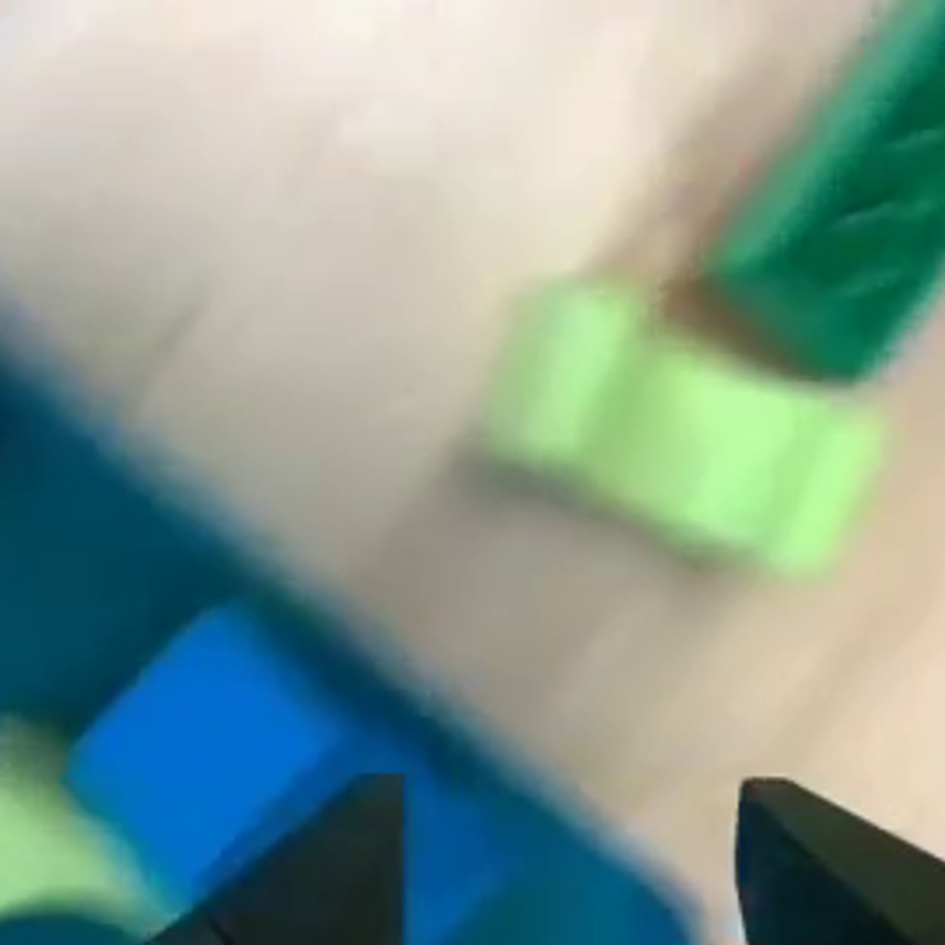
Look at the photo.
1. Which is closer: the blue block, the dark green bar?
the blue block
2. What would you say the width of the light green brick is (centimetres)?
3.2 centimeters
3. how far away is the blue block at (201, 747) from the light green brick at (687, 432)
[centimetres]
10.3 centimeters
4. What's the physical length of the light green brick (centimetres)?
6.5 centimeters
5. i need the depth for the light green brick
[centimetres]
19.6 centimeters
